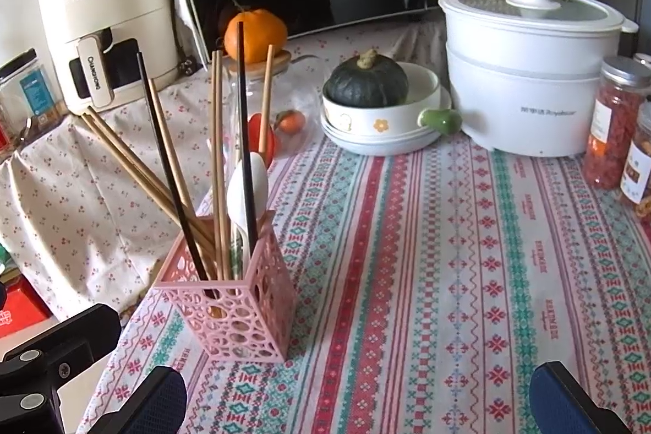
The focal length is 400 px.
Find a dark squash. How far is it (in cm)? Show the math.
Position in the image: (370, 82)
Opposite edges: (328, 79), (408, 79)
Apparent size = 408 − 328 = 80 px
Real size ≈ 10.1 cm
Distance = focal length × real size ÷ apparent size = 400 × 10.1 ÷ 80 = 50.5 cm
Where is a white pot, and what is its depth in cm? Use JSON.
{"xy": [530, 71], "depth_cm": 37.8}
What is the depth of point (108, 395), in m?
0.295
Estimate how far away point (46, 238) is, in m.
0.569
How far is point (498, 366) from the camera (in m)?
0.282
